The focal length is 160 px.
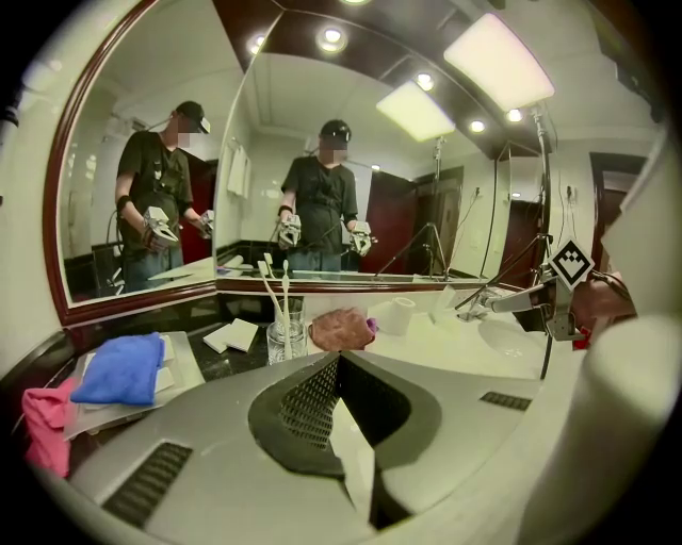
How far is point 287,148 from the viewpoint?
1495 millimetres

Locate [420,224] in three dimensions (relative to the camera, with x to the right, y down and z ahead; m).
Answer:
(1.161, -0.638, 2.038)

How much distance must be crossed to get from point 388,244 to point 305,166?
4.916 ft

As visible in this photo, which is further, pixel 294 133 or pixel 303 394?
pixel 294 133

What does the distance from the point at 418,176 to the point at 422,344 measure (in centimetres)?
241.6

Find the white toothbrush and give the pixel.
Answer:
(276, 299)

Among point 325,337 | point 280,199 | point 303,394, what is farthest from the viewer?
point 280,199

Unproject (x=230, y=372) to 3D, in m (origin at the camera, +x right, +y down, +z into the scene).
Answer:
(-0.207, 0.200, 0.248)

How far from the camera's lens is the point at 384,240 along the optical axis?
6.645 ft

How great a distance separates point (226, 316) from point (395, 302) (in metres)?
0.488

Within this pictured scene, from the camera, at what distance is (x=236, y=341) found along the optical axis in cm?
31.2

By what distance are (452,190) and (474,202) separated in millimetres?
348

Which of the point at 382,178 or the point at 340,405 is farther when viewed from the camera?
the point at 382,178

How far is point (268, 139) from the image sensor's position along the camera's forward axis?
1395 millimetres

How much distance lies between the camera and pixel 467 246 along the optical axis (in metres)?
1.281

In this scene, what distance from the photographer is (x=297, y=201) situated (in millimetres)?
957

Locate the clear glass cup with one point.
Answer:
(285,342)

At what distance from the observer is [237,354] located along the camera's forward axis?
0.968ft

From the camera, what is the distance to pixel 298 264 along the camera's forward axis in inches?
41.48
